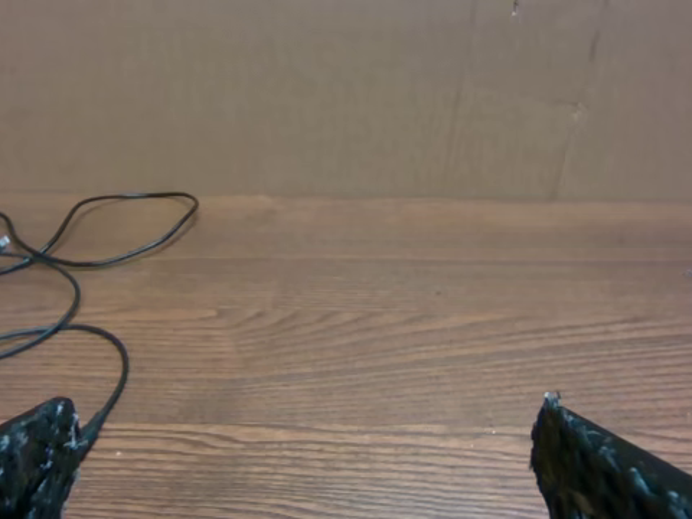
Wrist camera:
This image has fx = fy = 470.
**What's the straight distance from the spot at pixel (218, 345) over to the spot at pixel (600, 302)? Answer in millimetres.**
336 millimetres

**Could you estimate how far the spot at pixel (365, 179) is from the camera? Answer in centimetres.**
61.4 centimetres

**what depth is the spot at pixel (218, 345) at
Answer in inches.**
14.1 inches

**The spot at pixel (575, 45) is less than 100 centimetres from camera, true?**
yes

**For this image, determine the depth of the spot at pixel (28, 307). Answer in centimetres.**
38.4 centimetres

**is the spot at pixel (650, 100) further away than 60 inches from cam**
no

